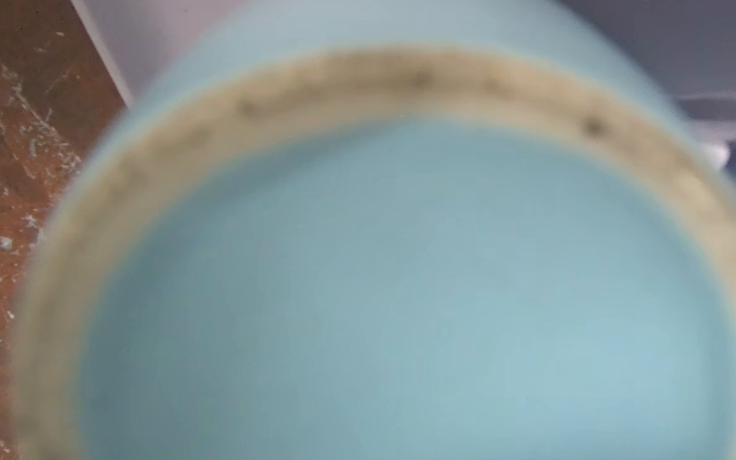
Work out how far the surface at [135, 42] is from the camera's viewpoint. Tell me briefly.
Looks like 12.1 centimeters.
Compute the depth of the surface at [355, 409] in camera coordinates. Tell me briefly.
I'd say 4.7 centimeters.
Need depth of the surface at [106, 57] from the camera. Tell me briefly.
It's roughly 12.7 centimeters from the lens.
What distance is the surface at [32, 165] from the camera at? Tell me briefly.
Estimated at 14.5 centimeters.
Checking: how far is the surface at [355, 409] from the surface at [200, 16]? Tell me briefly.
Best guess: 11.3 centimeters.
